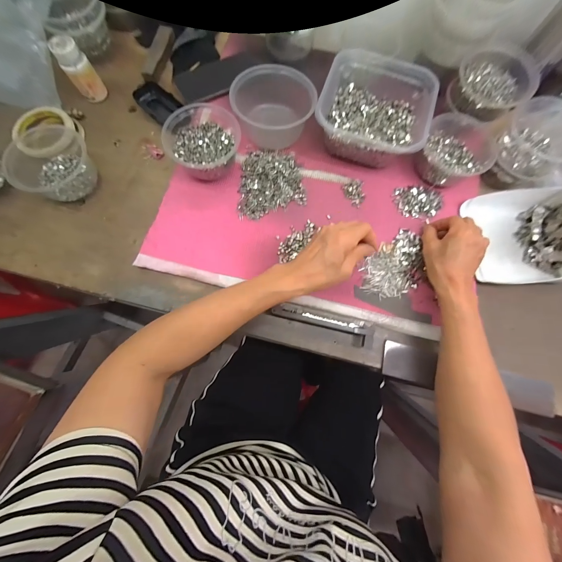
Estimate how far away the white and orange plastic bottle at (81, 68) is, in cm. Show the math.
Edges: (53, 36), (103, 101)
True size ≈ 14.2 cm
Size in pixels = √((103 − 53)² + (101 − 36)²) = 82 px
Focal length ≈ 250 px
Depth = focal length × true size / size in pixels = 250 × 14.2 / 82 = 43.3 cm
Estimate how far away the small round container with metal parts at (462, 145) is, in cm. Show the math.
Edges: (415, 155), (497, 155)
True size ≈ 13.9 cm
Size in pixels = 497 − 415 = 82 px
Depth = focal length × true size / size in pixels = 250 × 13.9 / 82 = 42.4 cm
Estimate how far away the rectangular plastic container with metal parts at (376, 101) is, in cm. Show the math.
Edges: (319, 95), (430, 127)
True size ≈ 19.6 cm
Size in pixels = √((430 − 319)² + (127 − 95)²) = 116 px
Depth = focal length × true size / size in pixels = 250 × 19.6 / 116 = 42.2 cm
